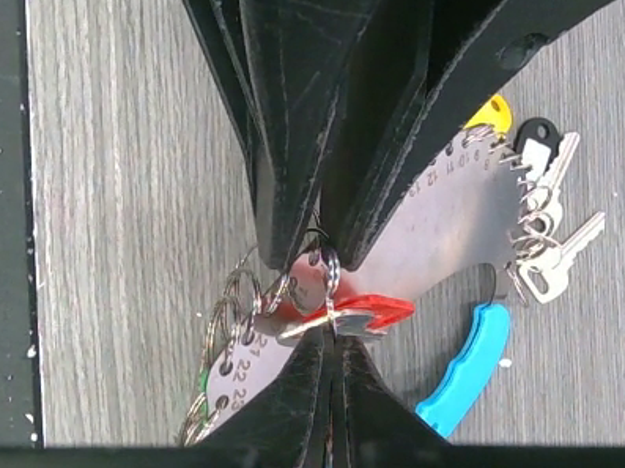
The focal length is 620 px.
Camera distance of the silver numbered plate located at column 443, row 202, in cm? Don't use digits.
Twenty centimetres.
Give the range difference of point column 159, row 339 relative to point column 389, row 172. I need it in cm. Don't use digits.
Eleven centimetres.
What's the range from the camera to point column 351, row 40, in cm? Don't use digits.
Nine centimetres.
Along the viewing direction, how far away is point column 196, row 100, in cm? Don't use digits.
Twenty-four centimetres.
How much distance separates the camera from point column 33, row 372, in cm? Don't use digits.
Twenty-three centimetres.
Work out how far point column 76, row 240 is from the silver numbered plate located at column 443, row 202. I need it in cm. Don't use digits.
Thirteen centimetres.
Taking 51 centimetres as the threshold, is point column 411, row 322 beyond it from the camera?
No.
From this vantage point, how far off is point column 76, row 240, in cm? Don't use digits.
Twenty-three centimetres.
